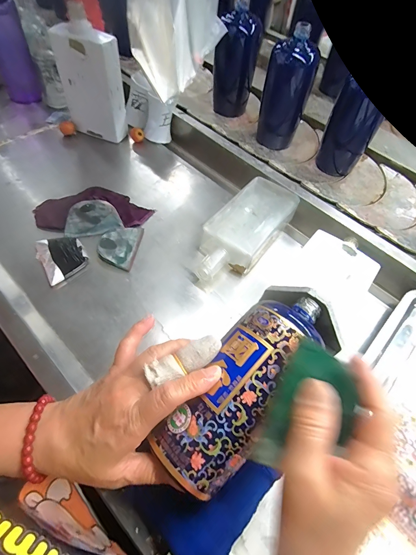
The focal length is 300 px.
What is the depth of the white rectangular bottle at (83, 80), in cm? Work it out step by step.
Endpoints: (77, 19), (109, 142)
True size ≈ 23.8 cm
Size in the image = √((109 − 77)² + (142 − 19)²) = 127 px
Depth = focal length × true size ÷ size in the image = 300 × 23.8 ÷ 127 = 56.2 cm
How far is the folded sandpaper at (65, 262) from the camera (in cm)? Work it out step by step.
Endpoints: (39, 240), (61, 283)
True size ≈ 7.0 cm
Size in the image = √((61 − 39)² + (283 − 240)²) = 48 px
Depth = focal length × true size ÷ size in the image = 300 × 7.0 ÷ 48 = 43.8 cm
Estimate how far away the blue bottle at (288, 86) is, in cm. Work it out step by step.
Endpoints: (304, 21), (268, 149)
True size ≈ 24.5 cm
Size in the image = √((304 − 268)² + (149 − 21)²) = 133 px
Depth = focal length × true size ÷ size in the image = 300 × 24.5 ÷ 133 = 55.3 cm
